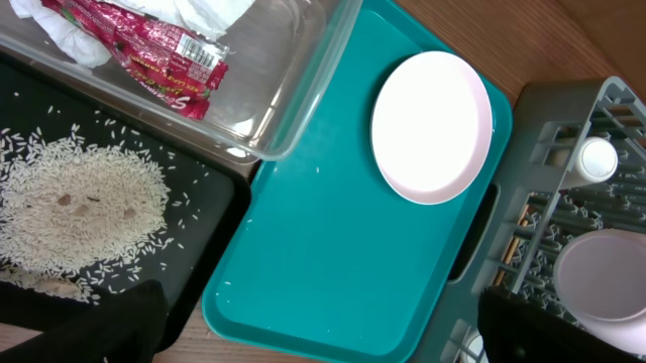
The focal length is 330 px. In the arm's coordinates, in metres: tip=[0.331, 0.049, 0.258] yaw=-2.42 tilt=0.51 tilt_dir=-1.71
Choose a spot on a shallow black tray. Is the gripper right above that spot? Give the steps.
Shallow black tray: pixel (220, 195)
Going straight down, the gripper lands at: (223, 183)
Offset right in the picture ≈ -0.003 m
Offset up in the picture ≈ -0.012 m
Picture right, in the arm's axes = (cos(yaw), sin(yaw)) = (cos(-2.42), sin(-2.42)) = (-0.751, -0.661)
Picture up, in the arm's axes = (-sin(yaw), cos(yaw)) = (0.661, -0.751)
Move = offset right · picture right + offset up · picture up = -0.003 · (-0.751, -0.661) + (-0.012) · (0.661, -0.751) = (-0.006, 0.011) m
Goal = tip + move = (0.331, 0.049) + (-0.006, 0.011) = (0.325, 0.060) m
Distance to move = √((-0.006)² + 0.011²) = 0.013 m
Lined up (within 0.02 m)? 0.013 < 0.02, so yes
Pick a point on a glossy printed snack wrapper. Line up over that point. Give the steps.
Glossy printed snack wrapper: pixel (169, 59)
Going straight down, the gripper lands at: (223, 183)
Offset right in the picture ≈ -0.044 m
Offset up in the picture ≈ 0.111 m
Picture right, in the arm's axes = (cos(yaw), sin(yaw)) = (cos(-2.42), sin(-2.42)) = (-0.751, -0.661)
Picture up, in the arm's axes = (-sin(yaw), cos(yaw)) = (0.661, -0.751)
Move = offset right · picture right + offset up · picture up = -0.044 · (-0.751, -0.661) + 0.111 · (0.661, -0.751) = (0.106, -0.054) m
Goal = tip + move = (0.331, 0.049) + (0.106, -0.054) = (0.437, -0.005) m
Distance to move = √(0.106² + (-0.054)²) = 0.119 m
Already lined up (within 0.02 m)? 0.119 ≥ 0.02, so no
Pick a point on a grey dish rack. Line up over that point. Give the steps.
Grey dish rack: pixel (532, 216)
Going straight down, the gripper lands at: (223, 183)
Offset right in the picture ≈ 0.358 m
Offset up in the picture ≈ -0.047 m
Picture right, in the arm's axes = (cos(yaw), sin(yaw)) = (cos(-2.42), sin(-2.42)) = (-0.751, -0.661)
Picture up, in the arm's axes = (-sin(yaw), cos(yaw)) = (0.661, -0.751)
Move = offset right · picture right + offset up · picture up = 0.358 · (-0.751, -0.661) + (-0.047) · (0.661, -0.751) = (-0.300, -0.201) m
Goal = tip + move = (0.331, 0.049) + (-0.300, -0.201) = (0.031, -0.152) m
Distance to move = √((-0.300)² + (-0.201)²) = 0.361 m
Already lined up (within 0.02 m)? 0.361 ≥ 0.02, so no
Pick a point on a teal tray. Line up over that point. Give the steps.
Teal tray: pixel (326, 283)
Going straight down, the gripper lands at: (223, 183)
Offset right in the picture ≈ 0.117 m
Offset up in the picture ≈ -0.129 m
Picture right, in the arm's axes = (cos(yaw), sin(yaw)) = (cos(-2.42), sin(-2.42)) = (-0.751, -0.661)
Picture up, in the arm's axes = (-sin(yaw), cos(yaw)) = (0.661, -0.751)
Move = offset right · picture right + offset up · picture up = 0.117 · (-0.751, -0.661) + (-0.129) · (0.661, -0.751) = (-0.173, 0.020) m
Goal = tip + move = (0.331, 0.049) + (-0.173, 0.020) = (0.158, 0.069) m
Distance to move = √((-0.173)² + 0.020²) = 0.174 m
Already lined up (within 0.02 m)? 0.174 ≥ 0.02, so no
